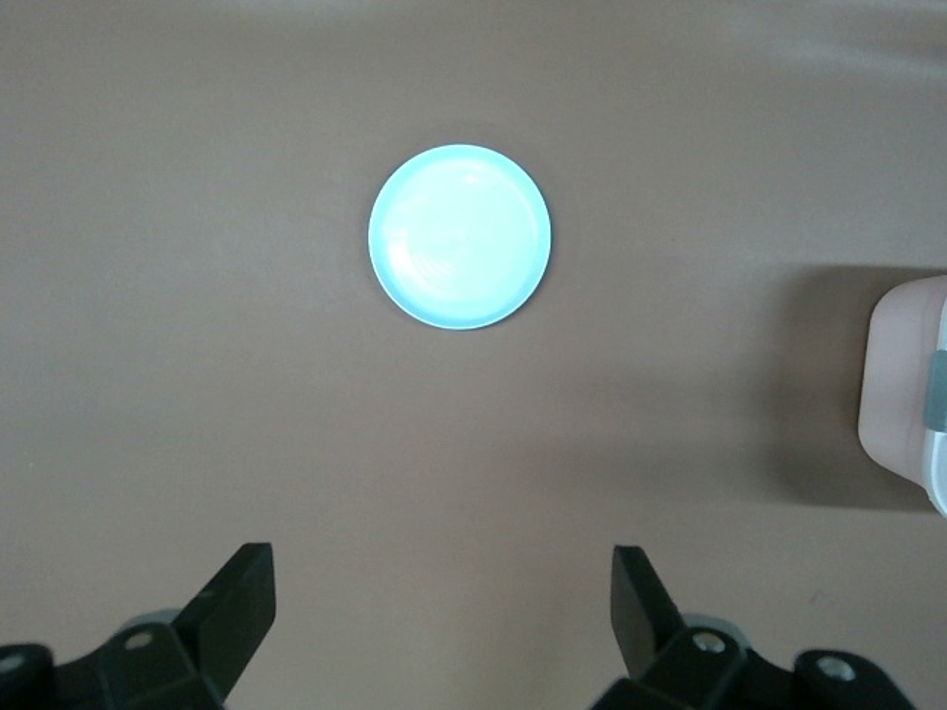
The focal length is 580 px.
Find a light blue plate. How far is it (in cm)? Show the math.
Pixel: (459, 228)
Opposite edges: (459, 145), (459, 329)
Size in pixels = 329 - 145 = 184 px
Real size ≈ 18.4 cm
Depth = focal length * real size / size in pixels = 580 * 18.4 / 184 = 58.0 cm
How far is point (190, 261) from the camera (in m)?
0.607
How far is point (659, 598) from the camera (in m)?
0.122
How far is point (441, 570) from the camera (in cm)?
63.3
